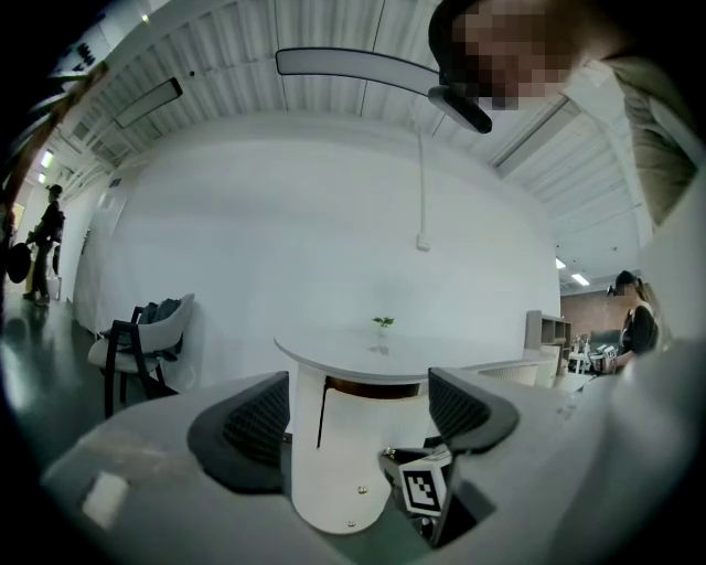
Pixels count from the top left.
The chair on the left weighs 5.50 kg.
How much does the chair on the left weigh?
The chair on the left weighs 5.50 kg.

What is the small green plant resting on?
The small green plant is on the white table.

Range to the small plant near <383, 323>? Answer in cm. Digits only.
75.5

in the picture how much farther away pixel <499, 201> is than pixel <416, 224>
Answer in cm. Digits only.
17.0

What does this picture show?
A fisheye view past two dark gripper jaws shows a bright room with a white table against a white wall and a few people around the edges.

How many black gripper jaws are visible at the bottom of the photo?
Two jaws.

